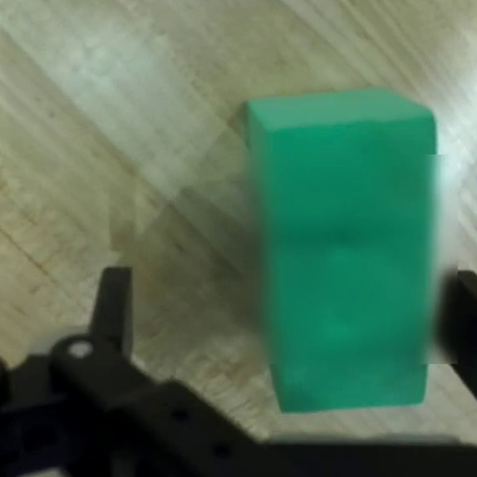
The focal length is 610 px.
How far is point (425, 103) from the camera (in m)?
0.17
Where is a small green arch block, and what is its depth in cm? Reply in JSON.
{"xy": [350, 261], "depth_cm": 14.4}
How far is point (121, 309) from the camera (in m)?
0.13
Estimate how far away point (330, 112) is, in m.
0.14
